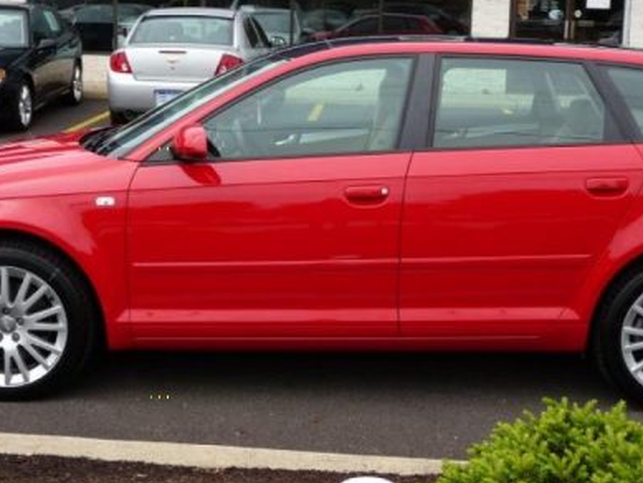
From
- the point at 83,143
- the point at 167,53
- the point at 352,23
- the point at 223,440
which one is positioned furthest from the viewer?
the point at 352,23

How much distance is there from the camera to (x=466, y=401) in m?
4.99

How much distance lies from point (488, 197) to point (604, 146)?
0.58m

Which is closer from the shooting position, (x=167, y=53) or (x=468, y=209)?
(x=468, y=209)

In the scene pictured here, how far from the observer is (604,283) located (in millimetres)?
4727

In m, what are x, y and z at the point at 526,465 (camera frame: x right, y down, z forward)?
(0.52, 0.57, 2.80)

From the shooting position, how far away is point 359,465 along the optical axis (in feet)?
13.1

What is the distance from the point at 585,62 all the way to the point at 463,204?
91 cm

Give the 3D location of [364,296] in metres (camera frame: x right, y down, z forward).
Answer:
(0.19, 0.24, 4.76)

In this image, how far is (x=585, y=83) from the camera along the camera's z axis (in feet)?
16.0

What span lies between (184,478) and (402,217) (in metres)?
1.47

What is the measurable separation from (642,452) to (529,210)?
1961 millimetres

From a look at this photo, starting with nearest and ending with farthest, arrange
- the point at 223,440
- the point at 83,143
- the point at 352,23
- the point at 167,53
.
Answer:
the point at 223,440, the point at 83,143, the point at 167,53, the point at 352,23

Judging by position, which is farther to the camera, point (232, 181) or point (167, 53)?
point (167, 53)

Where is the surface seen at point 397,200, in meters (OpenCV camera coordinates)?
(0.32, -0.17, 4.66)

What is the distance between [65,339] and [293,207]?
1.15 m

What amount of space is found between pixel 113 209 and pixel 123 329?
0.53 m

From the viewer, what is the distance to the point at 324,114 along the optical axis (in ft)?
15.9

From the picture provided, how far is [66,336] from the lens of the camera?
4803mm

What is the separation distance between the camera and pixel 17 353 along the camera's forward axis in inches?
191

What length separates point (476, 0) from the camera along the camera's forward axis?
17785mm

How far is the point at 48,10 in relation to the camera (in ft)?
49.8

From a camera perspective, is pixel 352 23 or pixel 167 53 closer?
pixel 167 53
